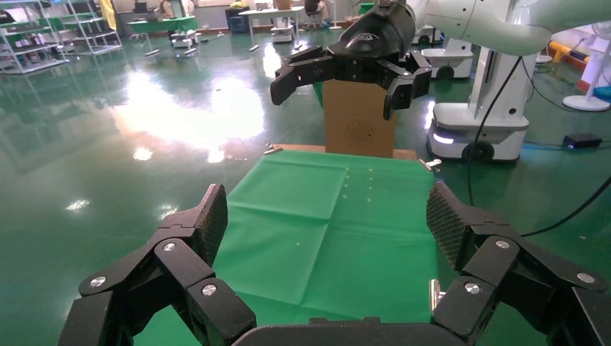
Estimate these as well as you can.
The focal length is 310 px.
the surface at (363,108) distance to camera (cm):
170.4
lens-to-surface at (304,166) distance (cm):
106.1
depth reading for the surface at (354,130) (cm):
179.2
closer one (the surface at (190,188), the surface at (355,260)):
surface at (355,260)
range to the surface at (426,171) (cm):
102.2
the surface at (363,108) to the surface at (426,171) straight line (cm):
77.3
